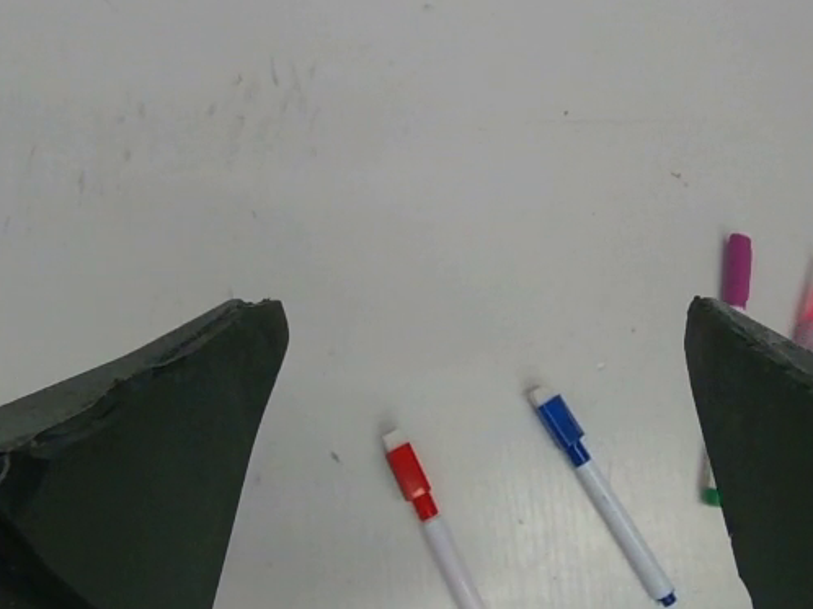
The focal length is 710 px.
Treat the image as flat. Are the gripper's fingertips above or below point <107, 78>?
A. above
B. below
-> B
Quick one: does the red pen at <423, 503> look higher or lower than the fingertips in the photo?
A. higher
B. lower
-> B
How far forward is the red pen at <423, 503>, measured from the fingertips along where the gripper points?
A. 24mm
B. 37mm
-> A
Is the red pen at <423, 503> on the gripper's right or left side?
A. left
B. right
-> A
